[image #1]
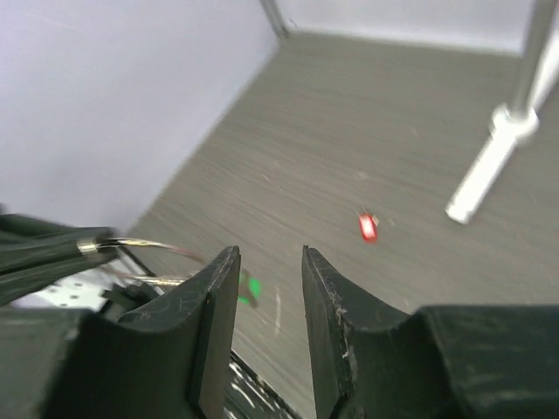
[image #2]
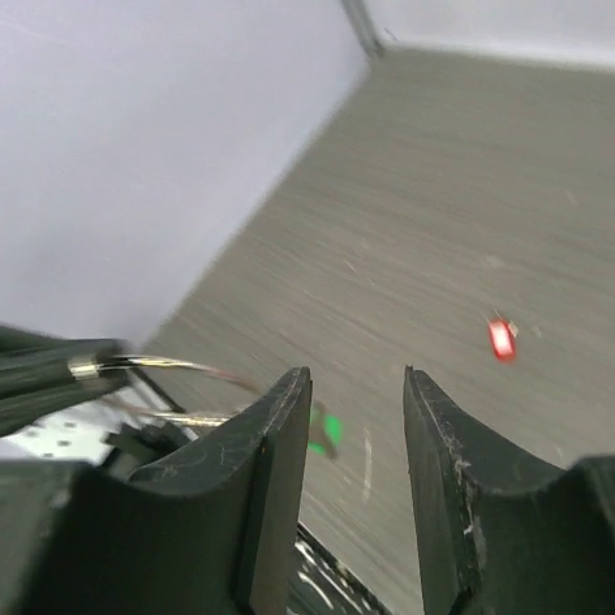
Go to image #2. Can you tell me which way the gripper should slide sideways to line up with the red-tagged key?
right
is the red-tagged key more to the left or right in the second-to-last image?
right
